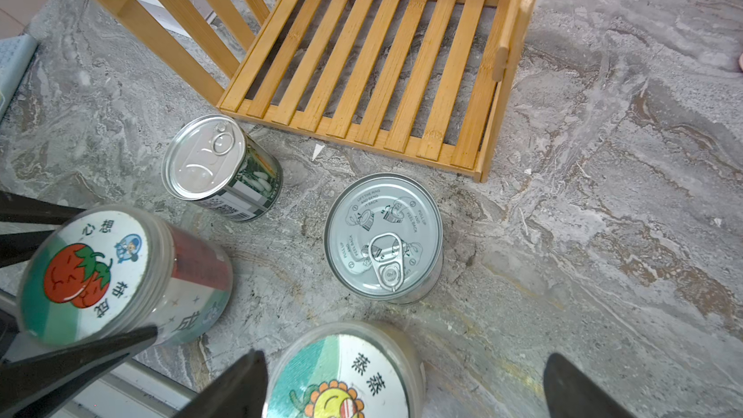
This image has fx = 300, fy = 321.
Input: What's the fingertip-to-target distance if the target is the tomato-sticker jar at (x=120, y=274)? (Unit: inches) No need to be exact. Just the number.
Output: 7
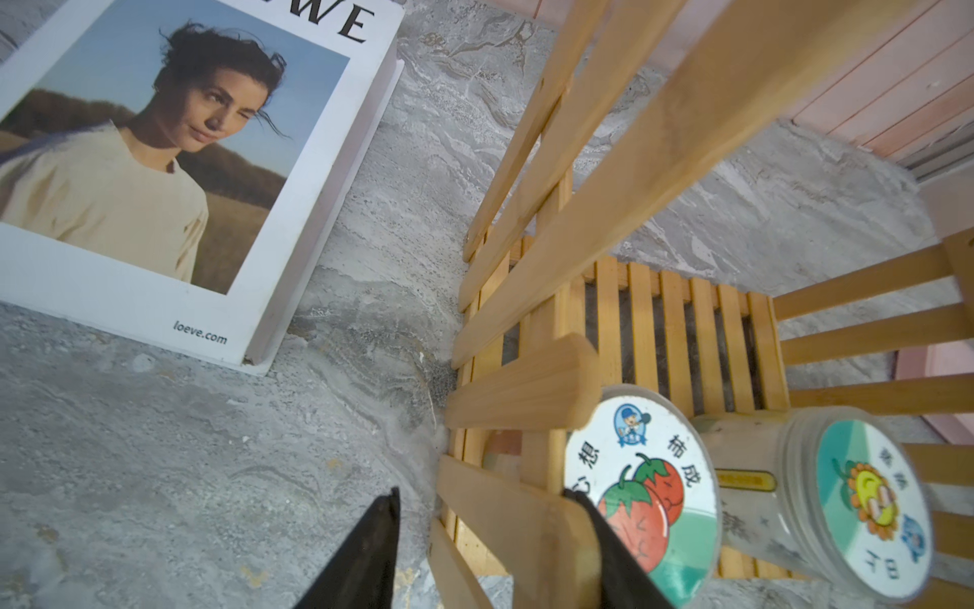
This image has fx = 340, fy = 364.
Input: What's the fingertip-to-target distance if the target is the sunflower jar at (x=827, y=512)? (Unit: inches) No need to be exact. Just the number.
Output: 7
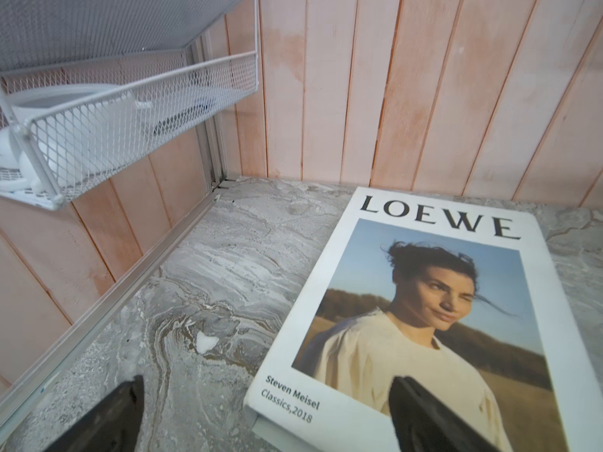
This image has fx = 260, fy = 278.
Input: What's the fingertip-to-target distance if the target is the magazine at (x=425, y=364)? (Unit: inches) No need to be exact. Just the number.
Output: 5
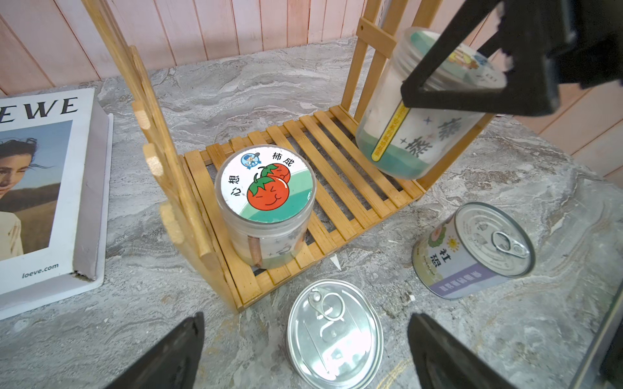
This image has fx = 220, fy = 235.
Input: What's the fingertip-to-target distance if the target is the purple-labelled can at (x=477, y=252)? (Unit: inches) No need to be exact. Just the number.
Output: 7
